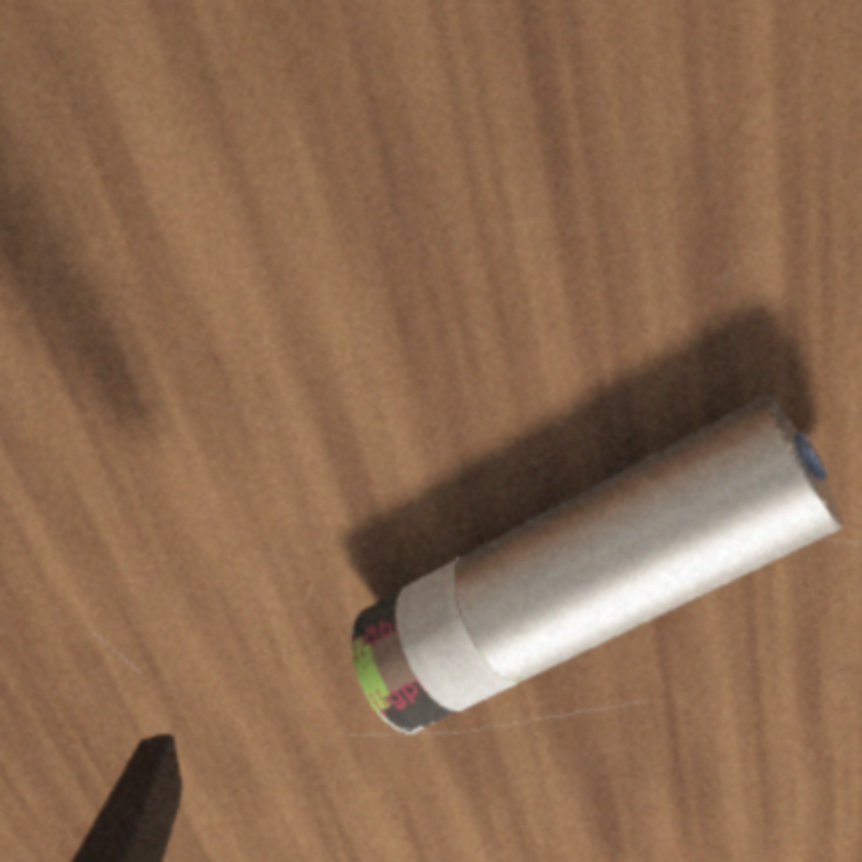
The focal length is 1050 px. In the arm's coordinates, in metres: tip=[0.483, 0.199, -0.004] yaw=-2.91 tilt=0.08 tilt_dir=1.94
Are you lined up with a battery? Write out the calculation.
Battery: pixel (595, 567)
Going straight down, the gripper lands at: (564, 654)
Offset right in the image ≈ 0.003 m
Offset up in the image ≈ 0.015 m
Image right, in the arm's axes = (cos(yaw), sin(yaw)) = (cos(-2.91), sin(-2.91)) = (-0.973, -0.230)
Image up, in the arm's axes = (-sin(yaw), cos(yaw)) = (0.230, -0.973)
Move = offset right * image right + offset up * image up = 0.003 * (-0.973, -0.230) + 0.015 * (0.230, -0.973) = (0.001, -0.015) m
Target = tip + move = (0.483, 0.199) + (0.001, -0.015) = (0.484, 0.184) m
Distance to move = sqrt(0.001^2 + (-0.015)^2) = 0.015 m
Lined up (within 0.02 m)? 0.015 < 0.02, so yes
